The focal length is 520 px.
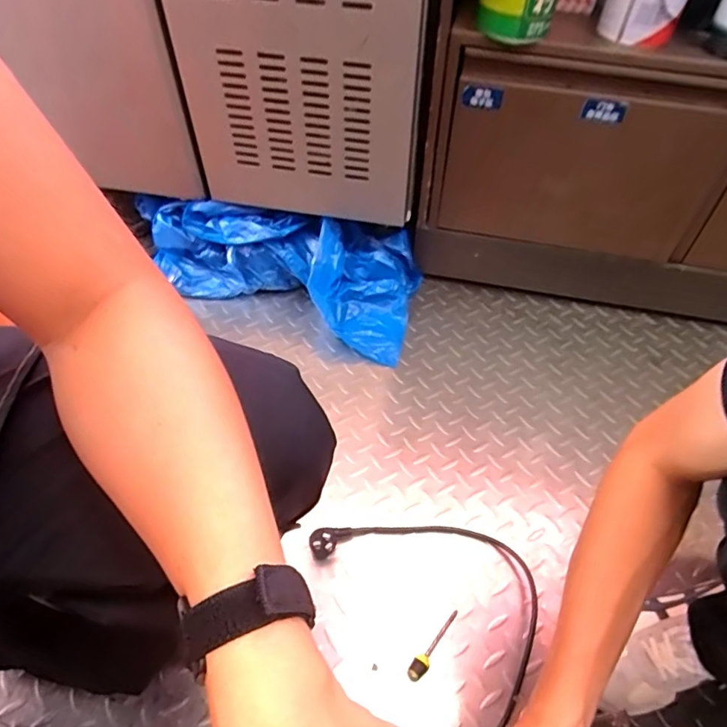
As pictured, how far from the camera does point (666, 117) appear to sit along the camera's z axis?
2.437 feet

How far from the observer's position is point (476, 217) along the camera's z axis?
93.5 centimetres

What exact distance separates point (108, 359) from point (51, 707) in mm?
527

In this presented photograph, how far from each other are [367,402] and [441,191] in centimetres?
38.2

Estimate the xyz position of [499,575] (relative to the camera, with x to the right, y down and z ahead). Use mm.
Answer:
(177, 276, 635)

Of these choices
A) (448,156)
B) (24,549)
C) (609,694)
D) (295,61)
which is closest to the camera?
(24,549)

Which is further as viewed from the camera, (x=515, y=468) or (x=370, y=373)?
(x=370, y=373)

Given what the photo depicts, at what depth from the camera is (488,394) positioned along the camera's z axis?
847 millimetres

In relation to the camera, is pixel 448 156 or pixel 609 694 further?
pixel 448 156

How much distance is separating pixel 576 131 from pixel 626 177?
0.10 metres

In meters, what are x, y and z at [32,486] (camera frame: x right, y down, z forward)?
(-0.190, 0.072, 0.291)

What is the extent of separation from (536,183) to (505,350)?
0.27 m

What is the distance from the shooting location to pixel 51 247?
0.786 ft

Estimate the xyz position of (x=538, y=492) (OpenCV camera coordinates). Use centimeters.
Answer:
(25.5, 19.0, 72.4)

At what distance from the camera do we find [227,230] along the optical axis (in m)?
0.95

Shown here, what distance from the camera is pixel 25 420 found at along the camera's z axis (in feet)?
0.99

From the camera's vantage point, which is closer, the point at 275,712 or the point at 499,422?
the point at 275,712

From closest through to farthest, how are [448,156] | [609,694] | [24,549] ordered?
[24,549]
[609,694]
[448,156]

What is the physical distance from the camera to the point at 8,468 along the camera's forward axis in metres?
0.29

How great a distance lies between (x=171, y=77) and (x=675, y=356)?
91.2cm

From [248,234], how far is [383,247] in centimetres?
24.3

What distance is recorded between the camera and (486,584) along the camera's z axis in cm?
62.8

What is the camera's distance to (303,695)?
0.20 metres
